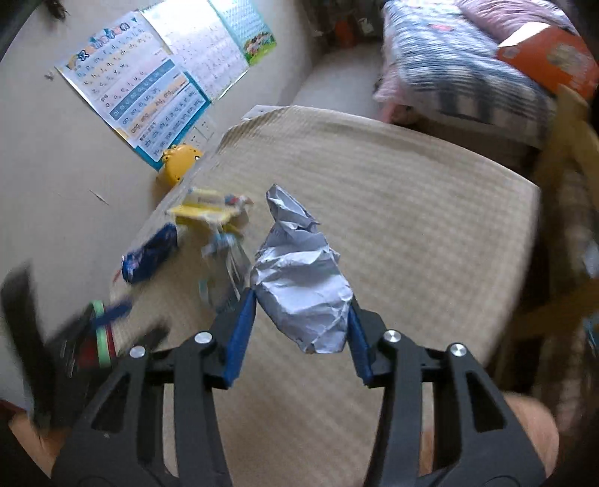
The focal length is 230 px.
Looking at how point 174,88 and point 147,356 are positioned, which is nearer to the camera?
point 147,356

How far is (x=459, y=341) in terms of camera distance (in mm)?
130

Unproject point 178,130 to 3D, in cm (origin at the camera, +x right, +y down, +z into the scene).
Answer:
(-45.2, -39.4, 71.7)

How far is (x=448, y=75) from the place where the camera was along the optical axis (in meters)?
0.21

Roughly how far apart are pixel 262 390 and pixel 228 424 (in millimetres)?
60

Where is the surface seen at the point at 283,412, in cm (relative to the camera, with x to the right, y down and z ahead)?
(-1.3, 15.4, 15.6)

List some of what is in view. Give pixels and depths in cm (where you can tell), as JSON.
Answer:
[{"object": "crumpled white paper", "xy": [300, 277], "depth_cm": 11.2}, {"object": "wooden chair", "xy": [573, 157]}]

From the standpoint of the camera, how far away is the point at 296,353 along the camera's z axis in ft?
0.60

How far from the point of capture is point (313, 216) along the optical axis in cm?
24.6

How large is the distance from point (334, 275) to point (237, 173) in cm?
28.4

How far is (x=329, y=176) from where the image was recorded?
0.873ft

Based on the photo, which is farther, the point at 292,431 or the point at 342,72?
the point at 342,72

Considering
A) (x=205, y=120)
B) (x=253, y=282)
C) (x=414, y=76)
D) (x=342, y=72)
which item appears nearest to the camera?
(x=253, y=282)

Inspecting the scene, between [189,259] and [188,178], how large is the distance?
0.20 metres

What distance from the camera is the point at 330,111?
329 millimetres

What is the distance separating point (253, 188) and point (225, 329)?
0.816 ft

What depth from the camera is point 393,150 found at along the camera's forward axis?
247 millimetres

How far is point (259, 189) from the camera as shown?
30.4 cm
